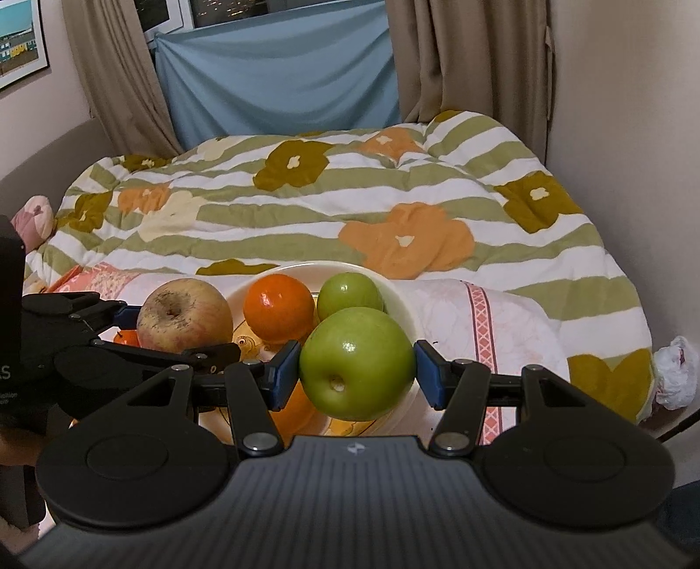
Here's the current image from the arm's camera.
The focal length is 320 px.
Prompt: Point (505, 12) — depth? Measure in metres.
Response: Roughly 0.819 m

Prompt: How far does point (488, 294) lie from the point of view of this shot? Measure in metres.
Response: Roughly 0.306 m

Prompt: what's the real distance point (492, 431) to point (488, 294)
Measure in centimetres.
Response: Roughly 14.3 cm

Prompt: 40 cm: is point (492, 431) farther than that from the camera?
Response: No

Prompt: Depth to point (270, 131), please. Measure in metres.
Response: Roughly 1.435 m

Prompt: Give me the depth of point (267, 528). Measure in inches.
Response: Roughly 1.4 in

